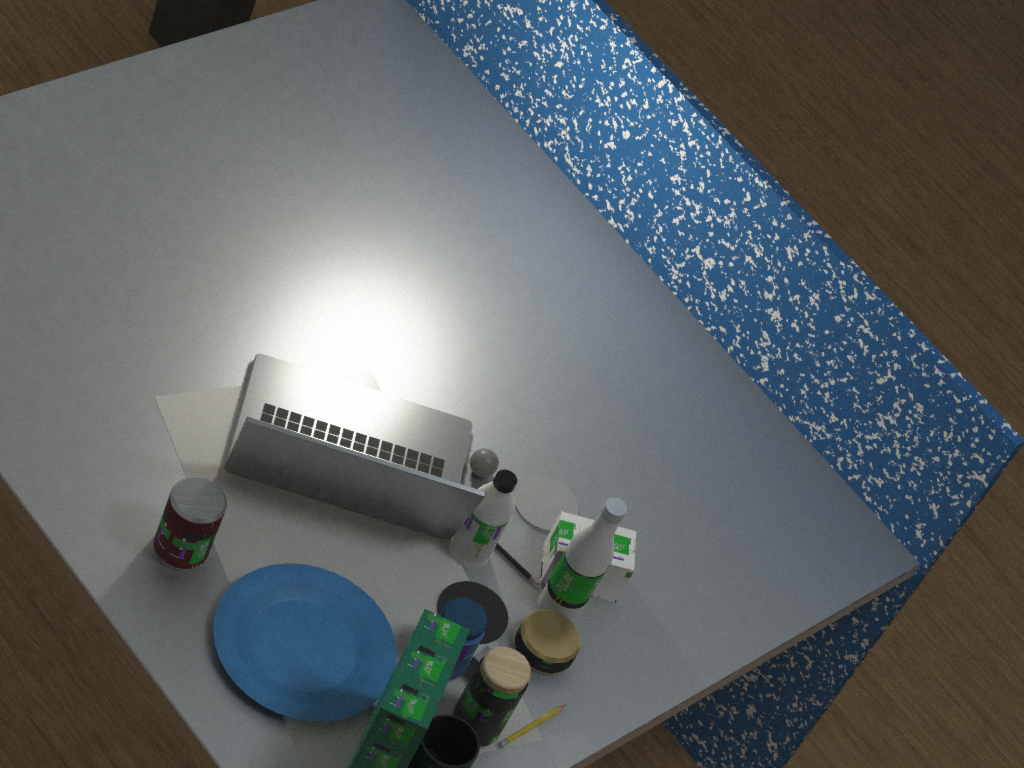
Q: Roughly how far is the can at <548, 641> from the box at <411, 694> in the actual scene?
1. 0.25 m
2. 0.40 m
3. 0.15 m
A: 2
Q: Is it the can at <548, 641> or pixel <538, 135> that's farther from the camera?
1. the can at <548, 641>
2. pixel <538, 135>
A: 2
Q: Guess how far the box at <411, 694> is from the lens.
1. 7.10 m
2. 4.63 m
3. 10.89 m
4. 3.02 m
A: 4
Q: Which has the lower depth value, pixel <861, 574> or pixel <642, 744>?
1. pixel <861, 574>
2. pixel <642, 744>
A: 1
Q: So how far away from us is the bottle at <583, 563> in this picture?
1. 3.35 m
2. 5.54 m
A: 1
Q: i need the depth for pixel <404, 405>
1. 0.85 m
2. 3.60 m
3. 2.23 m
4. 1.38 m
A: 2
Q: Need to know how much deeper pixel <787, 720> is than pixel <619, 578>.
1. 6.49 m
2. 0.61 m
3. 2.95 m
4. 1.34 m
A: 2
